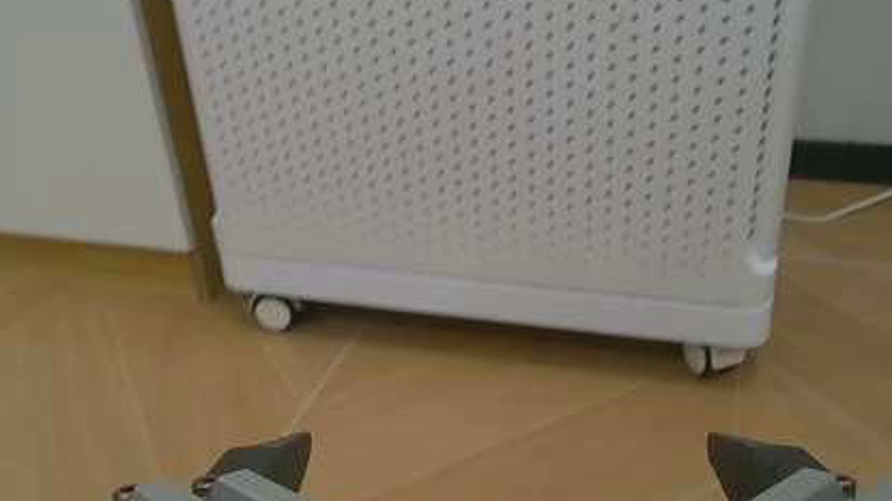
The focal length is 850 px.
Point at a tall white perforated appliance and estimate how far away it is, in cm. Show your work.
Location: (486, 7)
Endpoints: (183, 47), (800, 47)
Span in the image = 800 − 183 = 617 px
Physical span ≈ 53.7 cm
Depth = focal length × physical span / span in the image = 850 × 53.7 / 617 = 74.0 cm
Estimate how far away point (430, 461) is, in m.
0.74
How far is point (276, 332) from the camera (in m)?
0.93
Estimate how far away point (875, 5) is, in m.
1.08
